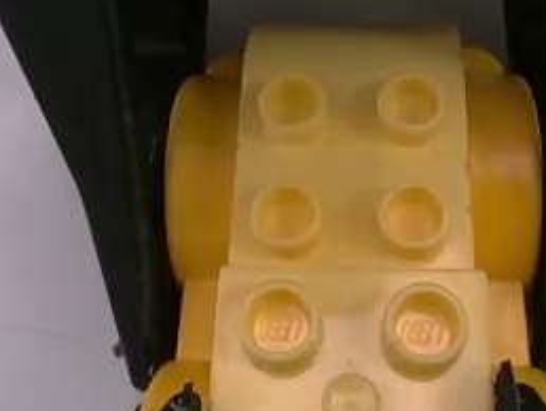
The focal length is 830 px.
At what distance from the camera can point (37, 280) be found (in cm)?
15.4

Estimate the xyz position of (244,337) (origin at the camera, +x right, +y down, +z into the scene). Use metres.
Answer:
(-0.003, 0.015, 0.097)

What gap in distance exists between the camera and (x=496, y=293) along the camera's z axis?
11.4 cm

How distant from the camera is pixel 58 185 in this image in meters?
0.161

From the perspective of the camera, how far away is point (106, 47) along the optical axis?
0.109 metres

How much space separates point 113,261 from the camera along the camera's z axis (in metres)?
0.124

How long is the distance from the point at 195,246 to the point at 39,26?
0.121 feet

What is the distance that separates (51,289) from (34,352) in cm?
1.2

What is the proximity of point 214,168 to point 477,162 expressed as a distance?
0.037m

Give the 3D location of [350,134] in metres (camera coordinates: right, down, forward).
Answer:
(0.011, -0.010, 0.114)

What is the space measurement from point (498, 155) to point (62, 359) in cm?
8.3

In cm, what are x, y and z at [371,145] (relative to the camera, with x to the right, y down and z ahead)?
(1.4, -0.8, 11.3)

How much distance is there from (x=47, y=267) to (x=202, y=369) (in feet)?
0.188

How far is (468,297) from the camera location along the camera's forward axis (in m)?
0.097

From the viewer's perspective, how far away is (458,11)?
16.8cm

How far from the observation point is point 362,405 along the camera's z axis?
94 millimetres

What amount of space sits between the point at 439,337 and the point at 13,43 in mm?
66

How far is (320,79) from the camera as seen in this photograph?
0.117 m
